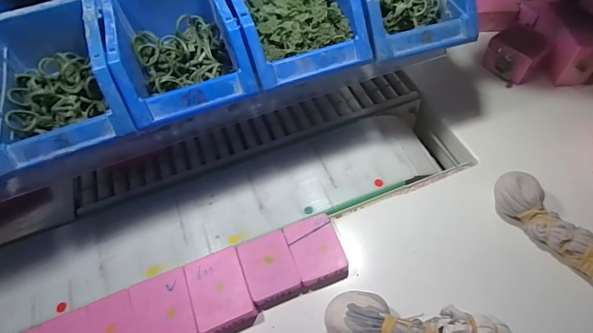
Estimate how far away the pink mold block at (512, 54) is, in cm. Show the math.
Edge pixels: (533, 29), (499, 78)
True span ~ 8.9 cm
Apparent span = sqrt((533 - 499)**2 + (78 - 29)**2) = 60 px
Focal length ~ 360 px
Distance = focal length * true span / apparent span = 360 * 8.9 / 60 = 53.4 cm
